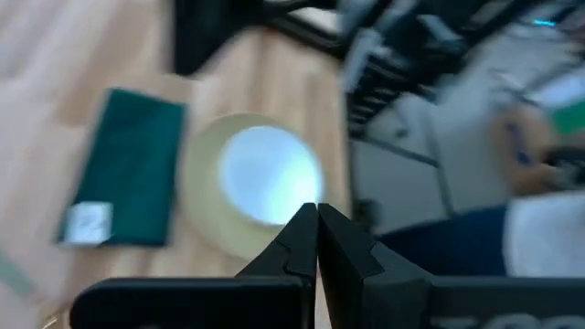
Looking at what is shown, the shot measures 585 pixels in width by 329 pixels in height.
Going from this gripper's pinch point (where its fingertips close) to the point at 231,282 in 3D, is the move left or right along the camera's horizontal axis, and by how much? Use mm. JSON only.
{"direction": "left", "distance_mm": 17}

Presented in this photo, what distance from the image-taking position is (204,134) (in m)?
0.456

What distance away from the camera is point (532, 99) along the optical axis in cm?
363.6

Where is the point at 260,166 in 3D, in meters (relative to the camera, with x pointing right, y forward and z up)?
(-0.057, 0.487, 0.001)

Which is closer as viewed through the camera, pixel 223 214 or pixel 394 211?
pixel 223 214

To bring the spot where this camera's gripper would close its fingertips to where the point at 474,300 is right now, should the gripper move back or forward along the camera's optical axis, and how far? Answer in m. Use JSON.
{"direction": "back", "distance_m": 0.074}

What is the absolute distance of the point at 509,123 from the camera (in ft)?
9.889

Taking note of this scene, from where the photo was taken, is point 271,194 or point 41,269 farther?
point 271,194

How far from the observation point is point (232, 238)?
42.7cm

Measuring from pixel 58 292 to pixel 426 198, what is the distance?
2138mm

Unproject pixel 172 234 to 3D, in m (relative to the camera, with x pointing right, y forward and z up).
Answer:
(-0.167, 0.402, -0.092)

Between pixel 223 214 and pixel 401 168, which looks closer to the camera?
pixel 223 214

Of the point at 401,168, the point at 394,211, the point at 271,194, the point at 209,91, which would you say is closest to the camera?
the point at 271,194

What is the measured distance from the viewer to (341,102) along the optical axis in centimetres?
70.4

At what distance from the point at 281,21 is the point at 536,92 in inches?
167.83

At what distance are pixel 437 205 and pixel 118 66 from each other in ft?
7.043

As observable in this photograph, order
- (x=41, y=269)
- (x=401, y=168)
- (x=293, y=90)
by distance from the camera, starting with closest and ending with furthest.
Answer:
(x=41, y=269)
(x=293, y=90)
(x=401, y=168)

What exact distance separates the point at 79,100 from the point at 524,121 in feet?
11.763

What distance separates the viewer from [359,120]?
954 mm

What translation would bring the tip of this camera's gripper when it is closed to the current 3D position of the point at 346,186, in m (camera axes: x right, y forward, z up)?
(0.094, 0.483, -0.020)

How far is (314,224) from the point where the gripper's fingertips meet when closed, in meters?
0.024

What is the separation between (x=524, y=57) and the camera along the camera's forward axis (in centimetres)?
398.8

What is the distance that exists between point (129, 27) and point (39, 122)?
23.1 cm

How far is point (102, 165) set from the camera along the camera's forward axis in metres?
0.392

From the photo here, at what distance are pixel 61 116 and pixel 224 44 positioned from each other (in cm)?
33.7

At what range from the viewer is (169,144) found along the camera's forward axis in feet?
1.473

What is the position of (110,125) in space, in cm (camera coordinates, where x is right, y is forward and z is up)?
(-26.2, 41.7, 5.9)
